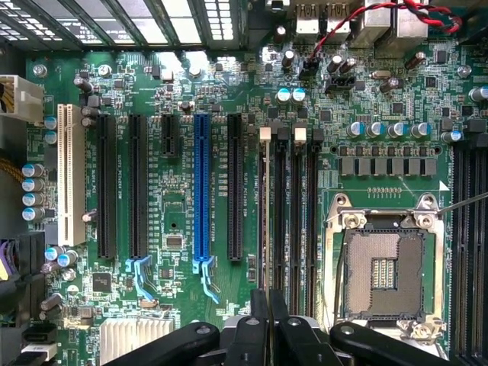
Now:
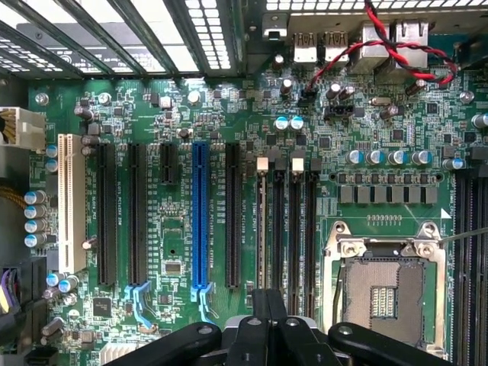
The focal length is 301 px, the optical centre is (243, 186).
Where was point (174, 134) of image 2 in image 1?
[175, 107]
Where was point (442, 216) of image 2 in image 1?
[441, 189]
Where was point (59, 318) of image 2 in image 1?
[57, 294]
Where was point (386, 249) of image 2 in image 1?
[387, 221]
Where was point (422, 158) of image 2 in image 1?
[421, 130]
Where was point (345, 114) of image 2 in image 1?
[347, 86]
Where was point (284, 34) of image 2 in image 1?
[287, 4]
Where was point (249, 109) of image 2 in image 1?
[251, 82]
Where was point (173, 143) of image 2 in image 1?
[175, 115]
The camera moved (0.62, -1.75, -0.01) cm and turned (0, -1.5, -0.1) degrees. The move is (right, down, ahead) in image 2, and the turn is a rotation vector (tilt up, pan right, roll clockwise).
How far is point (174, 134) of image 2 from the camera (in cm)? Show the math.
Same point in image 1: (175, 107)
Lens distortion: small
With the camera's turn undone = (175, 107) rotated by (0, 1.5, 0.1) degrees = (183, 107)
Parallax in y = 107 − 134 = -27 px
Pixels from centre = 107 − 186 = -79 px
Depth = (focal length × move down − pixels from centre × move ahead) ÷ parallax = (301 × (-1.75) − (-79) × (-0.01)) ÷ (-27) = (-526.75 − 0.79) ÷ (-27) = -527.54 ÷ (-27) = 19.5 cm
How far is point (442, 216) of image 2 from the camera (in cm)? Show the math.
Same point in image 1: (441, 189)
Lens distortion: small
With the camera's turn undone = (441, 189) rotated by (0, 1.5, 0.1) degrees = (452, 189)
Parallax in y = 189 − 216 = -27 px
Pixels from centre = 189 − 186 = 3 px
Depth = (focal length × move down − pixels from centre × move ahead) ÷ parallax = (301 × (-1.75) − 3 × (-0.01)) ÷ (-27) = (-526.75 − (-0.03)) ÷ (-27) = -526.72 ÷ (-27) = 19.5 cm
